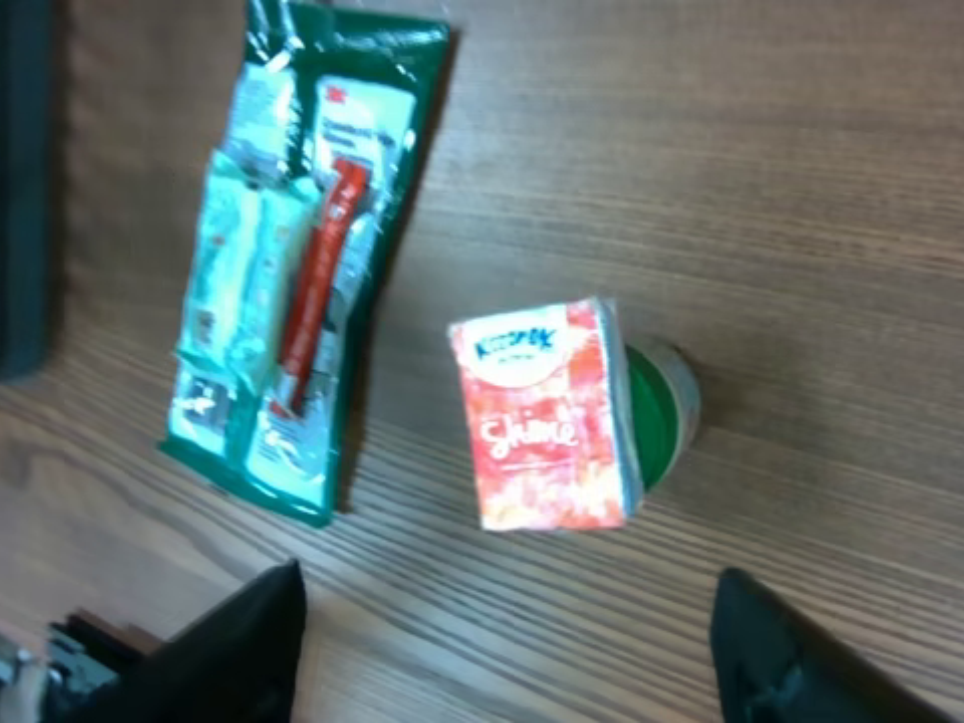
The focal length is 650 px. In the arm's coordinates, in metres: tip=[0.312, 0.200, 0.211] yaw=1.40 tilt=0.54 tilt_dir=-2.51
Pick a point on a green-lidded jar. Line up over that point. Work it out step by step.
Green-lidded jar: pixel (663, 392)
Going straight down, the gripper lands at: (677, 433)
Offset right in the image ≈ -0.005 m
Offset up in the image ≈ 0.014 m
Image right, in the arm's axes = (cos(yaw), sin(yaw)) = (cos(1.40), sin(1.40)) = (0.170, 0.985)
Image up, in the arm's axes = (-sin(yaw), cos(yaw)) = (-0.985, 0.170)
Move = offset right × image right + offset up × image up = -0.005 × (0.170, 0.985) + 0.014 × (-0.985, 0.170) = (-0.015, -0.003) m
New position = tip + move = (0.312, 0.200) + (-0.015, -0.003) = (0.297, 0.197) m
Distance to move = √((-0.015)² + (-0.003)²) = 0.015 m
Lined up before the move (within 0.02 m)? 0.015 < 0.02, so yes
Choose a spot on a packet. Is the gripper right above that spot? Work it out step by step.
Packet: pixel (539, 354)
Going straight down, the gripper lands at: (677, 433)
Offset right in the image ≈ -0.038 m
Offset up in the image ≈ 0.030 m
Image right, in the arm's axes = (cos(yaw), sin(yaw)) = (cos(1.40), sin(1.40)) = (0.170, 0.985)
Image up, in the arm's axes = (-sin(yaw), cos(yaw)) = (-0.985, 0.170)
Move = offset right × image right + offset up × image up = -0.038 × (0.170, 0.985) + 0.030 × (-0.985, 0.170) = (-0.036, -0.032) m
New position = tip + move = (0.312, 0.200) + (-0.036, -0.032) = (0.276, 0.168) m
Distance to move = √((-0.036)² + (-0.032)²) = 0.048 m
Lined up (within 0.02 m)? 0.048 ≥ 0.02, so no
